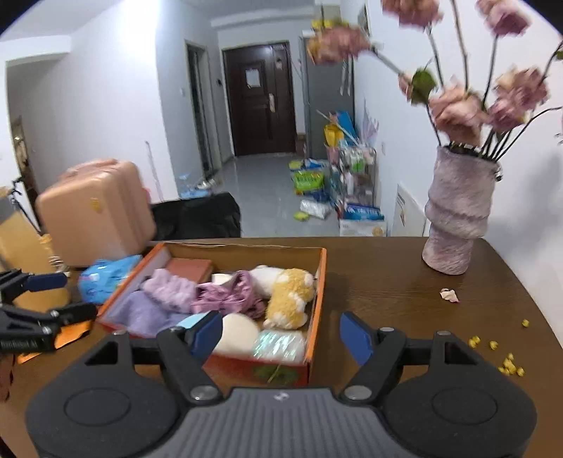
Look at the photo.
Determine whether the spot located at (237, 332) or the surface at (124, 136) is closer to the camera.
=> spot located at (237, 332)
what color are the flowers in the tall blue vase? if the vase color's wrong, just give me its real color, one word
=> Pinkish-grey
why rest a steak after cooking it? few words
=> So it keeps its juices
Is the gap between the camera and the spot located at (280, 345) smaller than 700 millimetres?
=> Yes
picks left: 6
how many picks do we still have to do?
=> 6 picks left
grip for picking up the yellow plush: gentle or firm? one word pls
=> Gentle
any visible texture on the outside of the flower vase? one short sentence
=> It has a rough, uneven surface with ridged bands.
